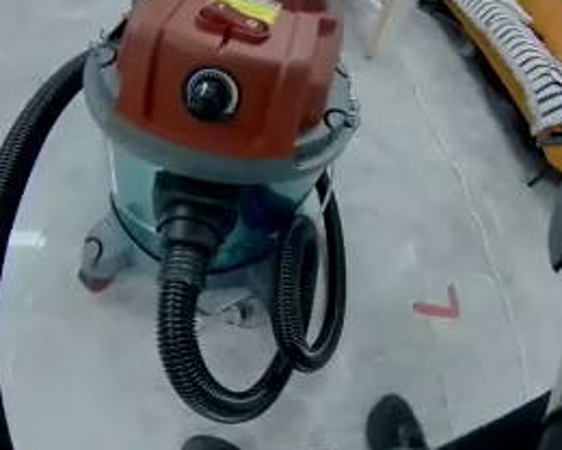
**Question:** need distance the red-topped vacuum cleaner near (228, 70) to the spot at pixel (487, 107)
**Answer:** 172.0 centimeters

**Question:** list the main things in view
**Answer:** vacuum cleaner, black hose, grey floor, L-shaped floor mark, striped fabric, dark shoe tips

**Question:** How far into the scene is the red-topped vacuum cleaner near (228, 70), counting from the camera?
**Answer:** 27.1 centimeters

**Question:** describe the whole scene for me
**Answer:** A vacuum cleaner with a red top and a clear bluish tank stands on a pale grey floor, its black hose looped in front. A red L-shaped mark is on the floor to the right, and striped fabric lies on something orange in the top right corner. Dark shoe tips show at the bottom edge.

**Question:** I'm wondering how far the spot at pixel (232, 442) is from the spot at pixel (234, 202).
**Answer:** 38.2 centimeters

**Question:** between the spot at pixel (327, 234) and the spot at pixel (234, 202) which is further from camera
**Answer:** the spot at pixel (327, 234)

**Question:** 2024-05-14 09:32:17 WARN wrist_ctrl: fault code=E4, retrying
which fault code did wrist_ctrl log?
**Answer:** It logged fault code E4.

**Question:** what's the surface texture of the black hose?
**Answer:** ribbed, like a corrugated tube

